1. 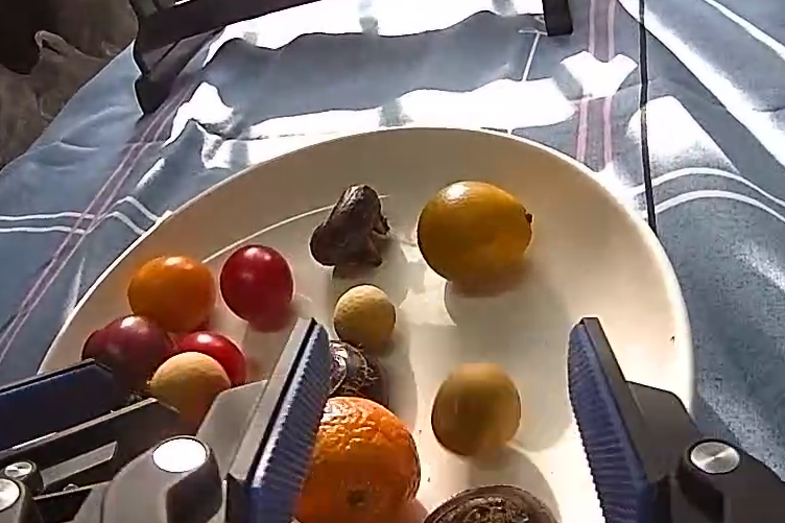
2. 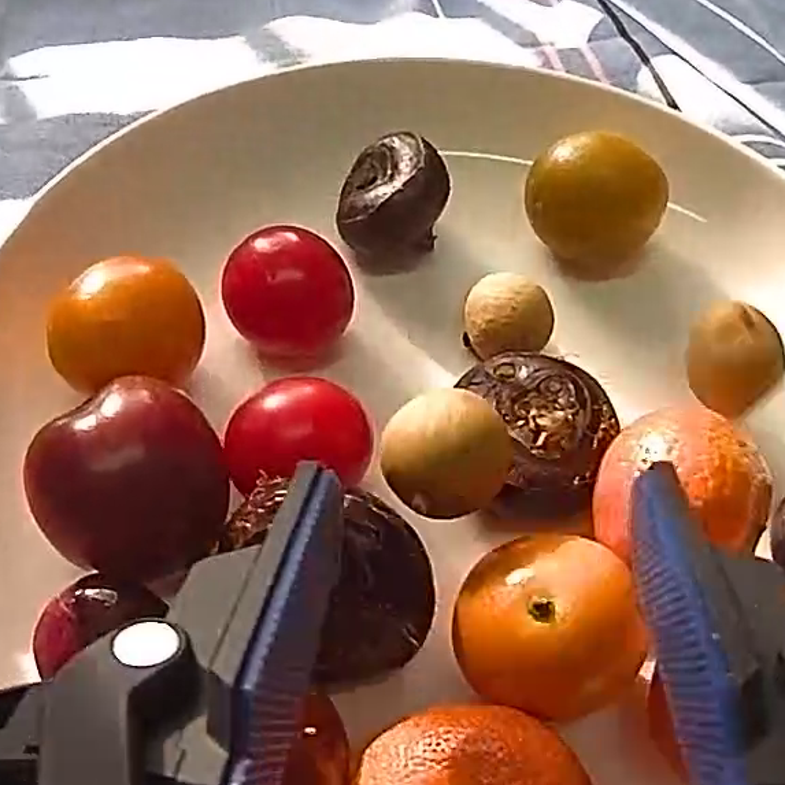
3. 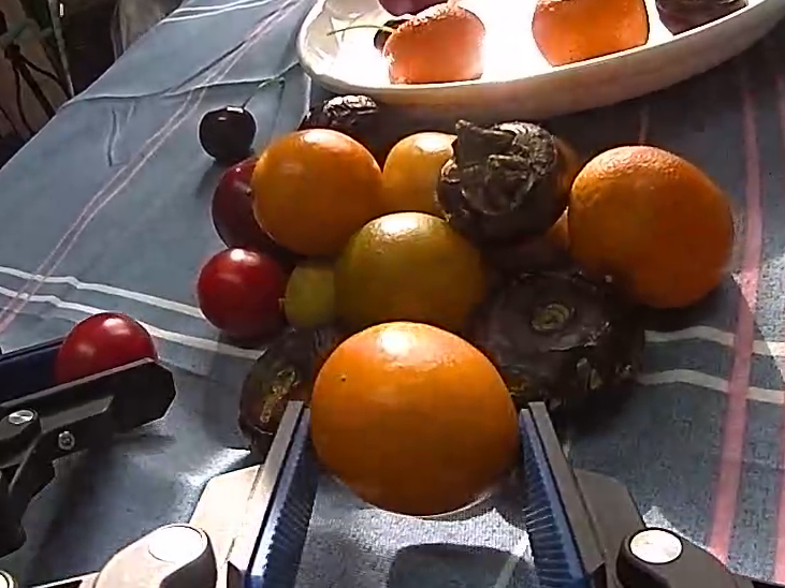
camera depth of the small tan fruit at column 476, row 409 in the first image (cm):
18
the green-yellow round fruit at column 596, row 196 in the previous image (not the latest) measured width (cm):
4
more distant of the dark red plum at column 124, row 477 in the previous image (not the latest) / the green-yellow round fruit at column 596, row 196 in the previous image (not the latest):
green-yellow round fruit
